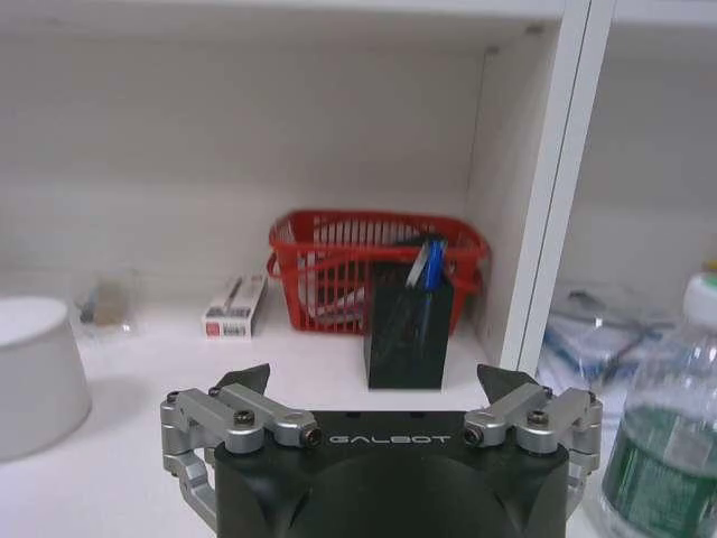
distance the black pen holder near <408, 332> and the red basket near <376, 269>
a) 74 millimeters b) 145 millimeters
a
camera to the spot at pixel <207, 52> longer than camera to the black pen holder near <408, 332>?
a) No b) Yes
b
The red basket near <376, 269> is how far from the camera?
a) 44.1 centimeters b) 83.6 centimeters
a
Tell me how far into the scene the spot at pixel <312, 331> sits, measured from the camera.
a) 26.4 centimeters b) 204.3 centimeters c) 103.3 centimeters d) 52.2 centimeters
d
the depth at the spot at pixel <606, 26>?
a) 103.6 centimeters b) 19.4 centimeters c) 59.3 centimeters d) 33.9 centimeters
d
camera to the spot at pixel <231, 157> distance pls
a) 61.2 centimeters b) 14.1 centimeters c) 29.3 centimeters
a
